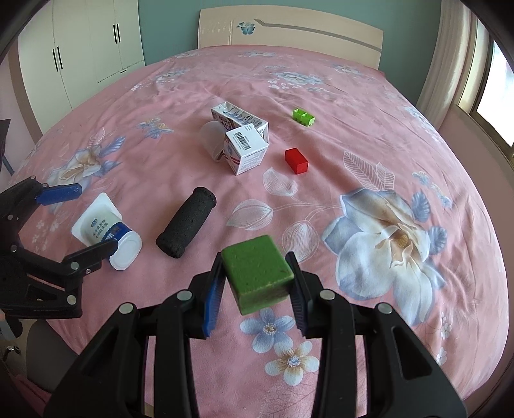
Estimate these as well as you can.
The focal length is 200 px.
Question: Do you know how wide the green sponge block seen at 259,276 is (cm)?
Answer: Maybe 2.9 cm.

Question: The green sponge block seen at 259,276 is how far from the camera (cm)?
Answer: I'd say 8.9 cm.

